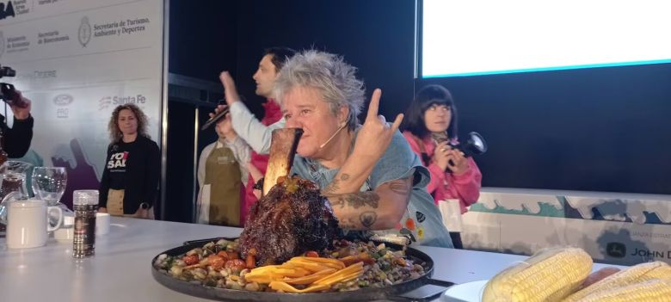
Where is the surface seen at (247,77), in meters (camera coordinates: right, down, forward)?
(-0.72, -0.60, 4.25)

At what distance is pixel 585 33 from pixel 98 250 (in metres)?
2.60

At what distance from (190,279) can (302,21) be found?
3227 mm

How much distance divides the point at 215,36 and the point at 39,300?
3431 mm

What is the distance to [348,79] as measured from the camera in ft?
7.91

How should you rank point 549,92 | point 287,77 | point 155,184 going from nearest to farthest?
point 287,77 < point 549,92 < point 155,184

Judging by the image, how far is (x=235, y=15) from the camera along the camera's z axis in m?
4.30

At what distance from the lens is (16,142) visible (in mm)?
4324

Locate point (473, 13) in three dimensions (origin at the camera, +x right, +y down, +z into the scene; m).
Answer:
(0.82, -0.82, 3.11)

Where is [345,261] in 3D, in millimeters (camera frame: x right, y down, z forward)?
(20, 221, 1044)

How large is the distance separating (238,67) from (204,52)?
35cm

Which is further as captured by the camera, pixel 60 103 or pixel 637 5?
pixel 60 103

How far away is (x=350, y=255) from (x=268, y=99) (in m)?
2.65

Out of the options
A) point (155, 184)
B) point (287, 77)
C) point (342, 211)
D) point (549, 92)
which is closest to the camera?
point (342, 211)

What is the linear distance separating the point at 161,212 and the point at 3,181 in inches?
80.1

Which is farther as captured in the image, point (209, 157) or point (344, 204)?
point (209, 157)

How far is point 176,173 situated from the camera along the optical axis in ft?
13.4

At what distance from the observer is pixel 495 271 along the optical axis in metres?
1.22

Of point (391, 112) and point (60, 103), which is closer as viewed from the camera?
point (391, 112)

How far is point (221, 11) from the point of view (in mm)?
4164

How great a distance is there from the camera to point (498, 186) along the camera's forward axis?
319 cm

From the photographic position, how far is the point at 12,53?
14.5 feet

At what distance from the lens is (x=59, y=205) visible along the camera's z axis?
1.82m
